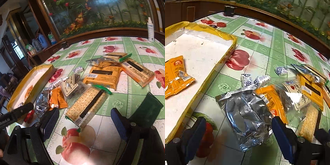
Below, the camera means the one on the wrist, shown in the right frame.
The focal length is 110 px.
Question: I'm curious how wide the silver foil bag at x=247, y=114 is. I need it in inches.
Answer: 2.3 inches

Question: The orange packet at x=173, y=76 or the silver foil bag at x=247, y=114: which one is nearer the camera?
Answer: The silver foil bag

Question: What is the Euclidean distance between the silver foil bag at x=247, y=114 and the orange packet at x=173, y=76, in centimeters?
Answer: 13.9 centimeters

